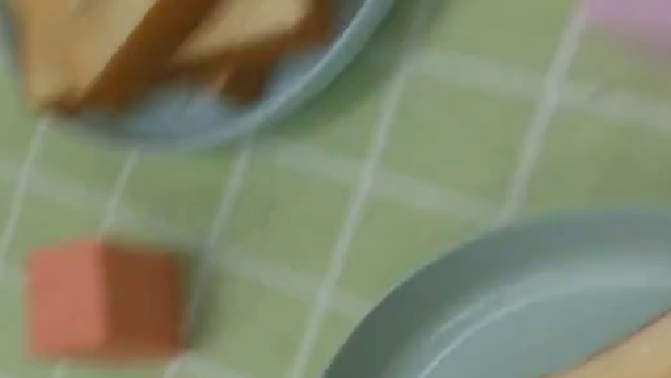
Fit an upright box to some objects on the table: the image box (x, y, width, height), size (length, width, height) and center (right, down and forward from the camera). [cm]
- orange cube: [26, 239, 156, 122]; [3.7, 3.5, 3.4]; [-7.2, 3.9, 37.8] cm

